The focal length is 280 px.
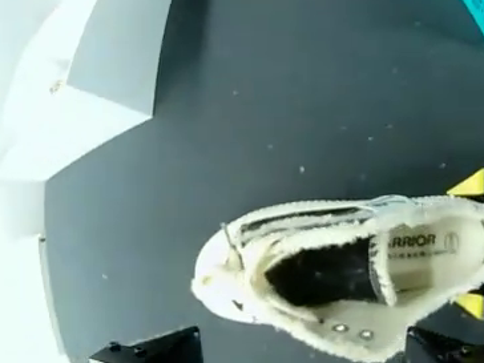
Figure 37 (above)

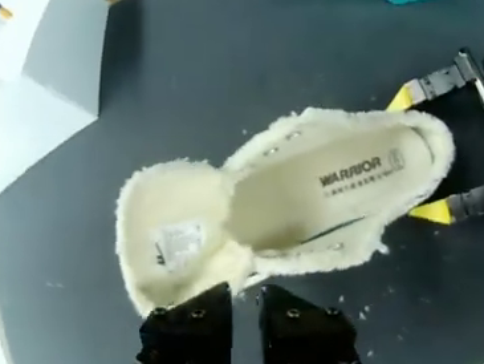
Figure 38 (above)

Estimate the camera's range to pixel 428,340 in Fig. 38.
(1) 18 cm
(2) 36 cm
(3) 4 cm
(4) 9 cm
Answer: 1
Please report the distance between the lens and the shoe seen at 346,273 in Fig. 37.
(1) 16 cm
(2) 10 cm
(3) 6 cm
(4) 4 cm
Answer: 1
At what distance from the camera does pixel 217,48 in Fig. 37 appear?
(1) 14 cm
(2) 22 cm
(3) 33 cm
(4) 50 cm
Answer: 3
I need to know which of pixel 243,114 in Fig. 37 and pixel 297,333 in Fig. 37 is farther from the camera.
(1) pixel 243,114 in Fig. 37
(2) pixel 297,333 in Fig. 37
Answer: 1
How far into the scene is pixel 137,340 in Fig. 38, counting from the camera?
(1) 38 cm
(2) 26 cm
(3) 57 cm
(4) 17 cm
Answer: 2
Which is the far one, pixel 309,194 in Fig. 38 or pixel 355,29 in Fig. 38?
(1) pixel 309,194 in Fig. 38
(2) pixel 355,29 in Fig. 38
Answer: 2
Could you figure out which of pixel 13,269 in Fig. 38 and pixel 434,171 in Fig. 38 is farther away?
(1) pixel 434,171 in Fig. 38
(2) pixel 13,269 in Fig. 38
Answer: 2
